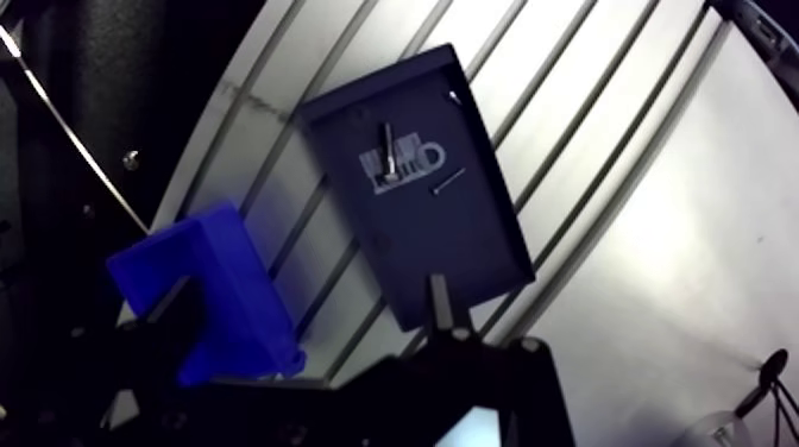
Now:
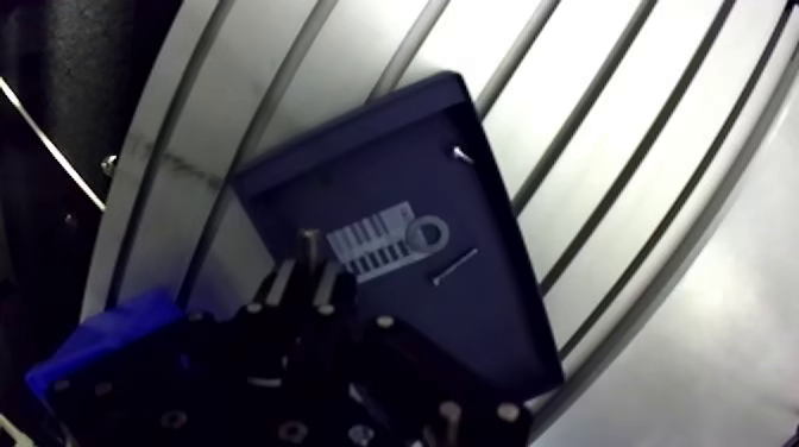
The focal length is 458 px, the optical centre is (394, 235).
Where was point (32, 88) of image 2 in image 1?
[61, 83]
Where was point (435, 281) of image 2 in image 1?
[435, 191]
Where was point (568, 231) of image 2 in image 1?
[533, 162]
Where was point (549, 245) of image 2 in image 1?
[520, 174]
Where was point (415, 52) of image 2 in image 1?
[426, 35]
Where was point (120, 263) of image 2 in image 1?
[195, 181]
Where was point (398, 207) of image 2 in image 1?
[410, 136]
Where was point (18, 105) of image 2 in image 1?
[45, 98]
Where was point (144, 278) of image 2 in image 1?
[215, 192]
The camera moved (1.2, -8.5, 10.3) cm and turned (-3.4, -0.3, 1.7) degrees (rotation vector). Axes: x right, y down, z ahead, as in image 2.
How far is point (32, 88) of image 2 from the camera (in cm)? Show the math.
In image 1: (61, 83)
Lens distortion: too large to triangulate
Depth by eye ≈ 109.3 cm
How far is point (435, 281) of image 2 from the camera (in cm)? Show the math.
In image 1: (435, 191)
Lens distortion: small
Corrected for the turn = (435, 191) rotated by (3.4, 0.3, -1.7) degrees = (436, 162)
Parallax in y = 162 - 281 = -119 px
Pixels from centre = 162 - 235 = -73 px
Depth = (focal length * move down - pixels from centre * move ahead) / parallax = (458 * (-8.5) - (-73) * 10.3) / (-119) = (-3893 - (-751.9)) / (-119) = -3141.1 / (-119) = 26.4 cm
